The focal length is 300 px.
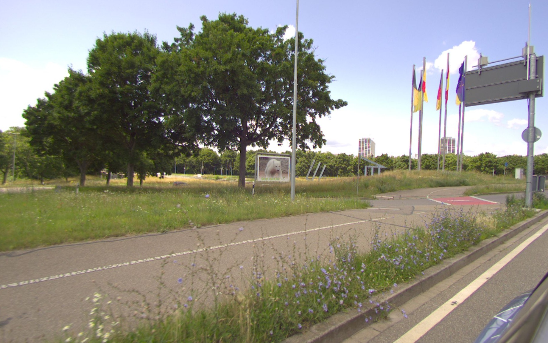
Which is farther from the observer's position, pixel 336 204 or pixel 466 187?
pixel 466 187

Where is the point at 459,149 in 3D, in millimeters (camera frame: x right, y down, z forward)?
(32569, -3746, 52756)

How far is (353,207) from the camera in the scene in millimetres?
10788

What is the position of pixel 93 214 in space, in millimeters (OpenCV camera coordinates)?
(-4484, 1022, 7241)

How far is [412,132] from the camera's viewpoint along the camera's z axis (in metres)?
54.2

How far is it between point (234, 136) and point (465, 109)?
145 ft

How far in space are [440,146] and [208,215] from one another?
5916cm

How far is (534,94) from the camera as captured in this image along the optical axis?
1158 centimetres

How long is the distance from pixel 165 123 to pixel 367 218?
18138 mm

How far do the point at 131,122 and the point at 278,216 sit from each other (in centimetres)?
2236

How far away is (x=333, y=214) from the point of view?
8553mm

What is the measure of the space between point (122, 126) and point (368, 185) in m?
22.1

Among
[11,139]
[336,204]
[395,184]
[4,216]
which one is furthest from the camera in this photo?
[11,139]

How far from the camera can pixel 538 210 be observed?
10820 mm

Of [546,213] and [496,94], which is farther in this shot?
[496,94]

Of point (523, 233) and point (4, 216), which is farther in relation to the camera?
point (523, 233)

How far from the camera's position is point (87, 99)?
22.0 meters

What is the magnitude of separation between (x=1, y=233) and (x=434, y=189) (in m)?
28.7

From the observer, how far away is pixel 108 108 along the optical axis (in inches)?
1027

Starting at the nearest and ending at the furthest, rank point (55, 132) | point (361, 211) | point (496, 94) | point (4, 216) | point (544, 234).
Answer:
point (4, 216) → point (544, 234) → point (361, 211) → point (496, 94) → point (55, 132)

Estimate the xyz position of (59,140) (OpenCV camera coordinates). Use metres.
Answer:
(-23.30, -3.21, 31.45)

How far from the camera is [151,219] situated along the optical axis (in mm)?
6290

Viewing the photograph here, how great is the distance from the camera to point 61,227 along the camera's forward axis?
5.46 m
